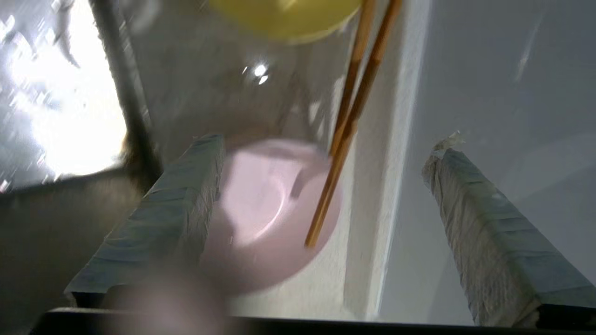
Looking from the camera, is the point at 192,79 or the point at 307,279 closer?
the point at 192,79

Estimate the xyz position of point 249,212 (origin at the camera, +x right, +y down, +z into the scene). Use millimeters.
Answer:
(-40, 35, 245)

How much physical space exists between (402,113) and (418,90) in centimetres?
2.2

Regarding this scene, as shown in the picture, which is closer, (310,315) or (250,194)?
(250,194)

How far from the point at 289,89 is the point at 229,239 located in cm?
12.7

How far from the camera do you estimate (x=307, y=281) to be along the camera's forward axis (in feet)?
1.04

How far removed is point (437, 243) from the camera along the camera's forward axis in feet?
0.81

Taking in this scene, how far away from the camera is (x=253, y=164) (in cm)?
23.1

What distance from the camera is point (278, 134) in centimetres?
23.0

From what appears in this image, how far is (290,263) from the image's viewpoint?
235 mm

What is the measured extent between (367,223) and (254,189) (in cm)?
12.3

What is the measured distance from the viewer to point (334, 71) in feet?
0.75

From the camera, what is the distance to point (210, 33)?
18.1 centimetres

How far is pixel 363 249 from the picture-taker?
0.31m

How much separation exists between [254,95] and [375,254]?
0.20 m

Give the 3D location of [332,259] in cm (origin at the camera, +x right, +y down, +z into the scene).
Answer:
(3.6, 9.7, 32.2)

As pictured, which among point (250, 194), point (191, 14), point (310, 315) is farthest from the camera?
point (310, 315)

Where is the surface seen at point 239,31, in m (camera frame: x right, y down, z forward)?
(-0.037, -0.086, 0.188)

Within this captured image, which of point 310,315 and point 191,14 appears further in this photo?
point 310,315

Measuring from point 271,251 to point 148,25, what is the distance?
0.18 meters

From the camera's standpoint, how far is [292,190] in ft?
0.84

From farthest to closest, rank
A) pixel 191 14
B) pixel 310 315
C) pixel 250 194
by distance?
pixel 310 315 → pixel 250 194 → pixel 191 14

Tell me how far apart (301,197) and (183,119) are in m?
0.11
